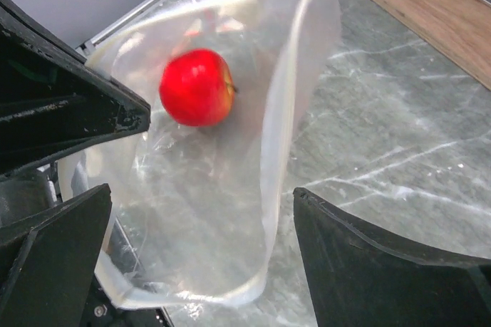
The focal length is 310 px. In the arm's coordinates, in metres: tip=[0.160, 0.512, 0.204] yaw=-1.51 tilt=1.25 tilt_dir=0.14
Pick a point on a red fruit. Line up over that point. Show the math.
Red fruit: pixel (196, 85)
Going straight down, the gripper lands at: (250, 237)
Offset right in the image ~ -0.031 m
Offset up in the image ~ 0.124 m
Image right, in the arm's axes = (cos(yaw), sin(yaw)) = (cos(-1.51), sin(-1.51)) = (0.061, -0.998)
Image up, in the arm's axes = (-sin(yaw), cos(yaw)) = (0.998, 0.061)
Move = offset right * image right + offset up * image up = -0.031 * (0.061, -0.998) + 0.124 * (0.998, 0.061) = (0.122, 0.039) m
Goal = tip + move = (0.160, 0.512) + (0.122, 0.039) = (0.282, 0.551) m
Length of the move = sqrt(0.122**2 + 0.039**2) = 0.128 m
Lined up already (within 0.02 m)? 0.128 >= 0.02, so no
